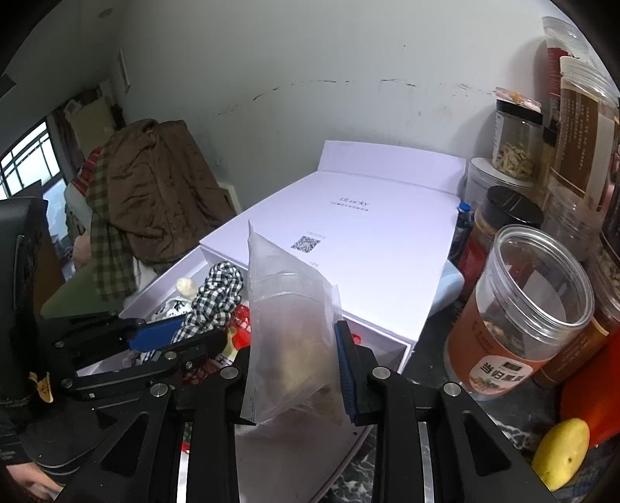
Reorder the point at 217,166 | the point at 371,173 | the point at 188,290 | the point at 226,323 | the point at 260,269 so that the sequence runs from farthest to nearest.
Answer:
1. the point at 217,166
2. the point at 371,173
3. the point at 188,290
4. the point at 226,323
5. the point at 260,269

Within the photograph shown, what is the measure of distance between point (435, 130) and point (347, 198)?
16.0cm

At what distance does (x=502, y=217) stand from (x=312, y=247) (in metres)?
0.159

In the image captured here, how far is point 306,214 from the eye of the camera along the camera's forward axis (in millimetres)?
243

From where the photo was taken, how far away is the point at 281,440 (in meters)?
0.136

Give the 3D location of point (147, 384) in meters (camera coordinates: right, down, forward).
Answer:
(-0.072, 0.055, 0.080)

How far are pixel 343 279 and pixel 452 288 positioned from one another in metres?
0.106

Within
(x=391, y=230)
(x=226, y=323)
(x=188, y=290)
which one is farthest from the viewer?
(x=391, y=230)

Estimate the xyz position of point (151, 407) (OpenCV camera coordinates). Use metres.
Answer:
(-0.049, 0.045, 0.054)

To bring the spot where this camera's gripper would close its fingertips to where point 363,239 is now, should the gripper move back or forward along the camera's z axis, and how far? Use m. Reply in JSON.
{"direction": "forward", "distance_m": 0.069}

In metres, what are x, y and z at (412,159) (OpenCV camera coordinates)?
(0.143, -0.140, 0.276)

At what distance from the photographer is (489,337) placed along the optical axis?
10.3 cm

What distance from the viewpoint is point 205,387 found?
0.068 metres

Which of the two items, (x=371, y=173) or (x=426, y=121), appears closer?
(x=426, y=121)

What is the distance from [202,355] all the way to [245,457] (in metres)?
0.089

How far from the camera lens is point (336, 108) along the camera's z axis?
327mm

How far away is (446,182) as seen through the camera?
0.254 metres

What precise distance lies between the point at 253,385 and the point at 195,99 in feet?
2.743

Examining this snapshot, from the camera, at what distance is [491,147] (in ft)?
0.659

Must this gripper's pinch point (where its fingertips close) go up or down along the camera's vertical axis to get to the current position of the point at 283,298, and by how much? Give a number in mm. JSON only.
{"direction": "up", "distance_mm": 24}

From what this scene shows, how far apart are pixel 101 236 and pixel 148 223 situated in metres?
0.154

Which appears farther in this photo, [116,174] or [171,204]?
[171,204]

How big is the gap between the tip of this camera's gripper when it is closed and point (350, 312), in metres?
0.031

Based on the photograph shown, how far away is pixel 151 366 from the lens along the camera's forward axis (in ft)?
0.291

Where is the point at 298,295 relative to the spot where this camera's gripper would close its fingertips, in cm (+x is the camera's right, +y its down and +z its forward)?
(-0.4, -2.4, -3.4)

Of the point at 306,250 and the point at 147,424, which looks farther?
the point at 306,250

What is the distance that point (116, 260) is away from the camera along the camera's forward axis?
51.7cm
